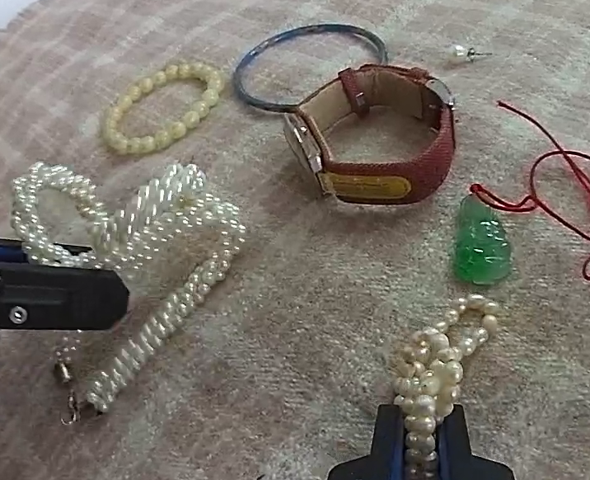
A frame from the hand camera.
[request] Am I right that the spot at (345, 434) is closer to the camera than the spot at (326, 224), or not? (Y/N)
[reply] Y
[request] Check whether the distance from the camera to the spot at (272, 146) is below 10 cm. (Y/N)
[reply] N
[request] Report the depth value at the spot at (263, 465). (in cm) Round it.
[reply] 12 cm
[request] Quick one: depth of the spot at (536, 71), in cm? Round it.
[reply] 18 cm
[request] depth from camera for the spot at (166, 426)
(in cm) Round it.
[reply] 14 cm
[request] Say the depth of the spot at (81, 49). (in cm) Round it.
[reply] 30 cm
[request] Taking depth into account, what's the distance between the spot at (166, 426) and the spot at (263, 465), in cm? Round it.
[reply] 3 cm
